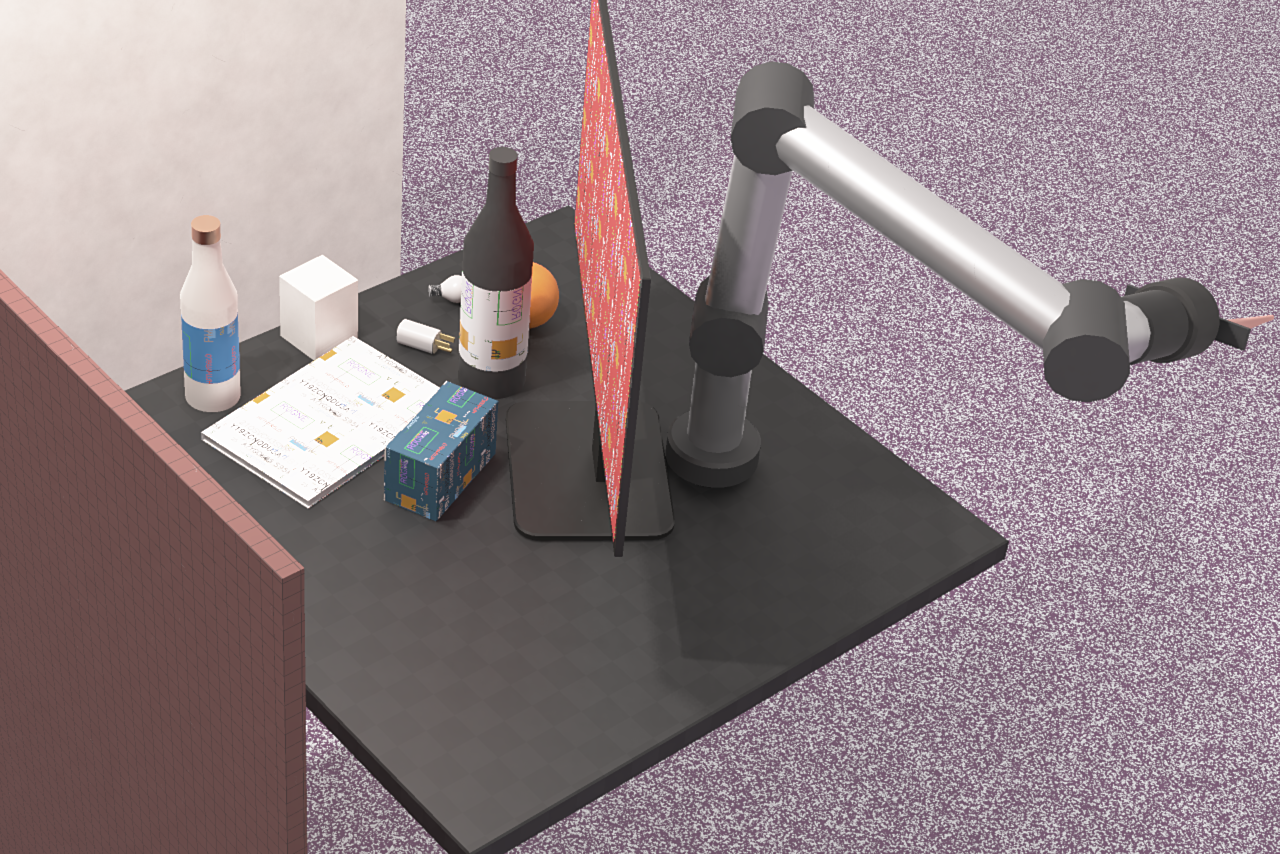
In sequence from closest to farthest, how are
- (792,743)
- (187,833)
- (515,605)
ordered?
1. (187,833)
2. (515,605)
3. (792,743)

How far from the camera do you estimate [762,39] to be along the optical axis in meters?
5.044

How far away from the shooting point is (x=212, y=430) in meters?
2.645

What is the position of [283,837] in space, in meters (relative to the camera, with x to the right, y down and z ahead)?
(-0.293, 0.337, 2.020)

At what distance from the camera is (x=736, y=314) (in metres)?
2.520

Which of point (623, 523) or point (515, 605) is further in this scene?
point (515, 605)

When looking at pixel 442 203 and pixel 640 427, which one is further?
pixel 442 203

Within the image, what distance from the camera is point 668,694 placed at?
241.6 cm

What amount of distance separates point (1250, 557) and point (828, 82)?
1468 millimetres

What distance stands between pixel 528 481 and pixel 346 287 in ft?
1.045

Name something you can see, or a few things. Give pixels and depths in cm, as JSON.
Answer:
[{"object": "book", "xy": [323, 421], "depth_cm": 267.1}, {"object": "bulb", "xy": [448, 289], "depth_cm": 285.0}]

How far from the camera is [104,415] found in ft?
6.476

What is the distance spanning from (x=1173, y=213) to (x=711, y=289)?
7.747 feet

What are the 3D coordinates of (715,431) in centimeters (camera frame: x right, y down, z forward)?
(8.1, 0.5, 262.8)

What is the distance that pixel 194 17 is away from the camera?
2.953 metres

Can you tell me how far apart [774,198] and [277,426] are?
61.3 cm

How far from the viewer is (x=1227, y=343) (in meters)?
2.374

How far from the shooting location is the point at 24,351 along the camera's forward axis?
2057 millimetres
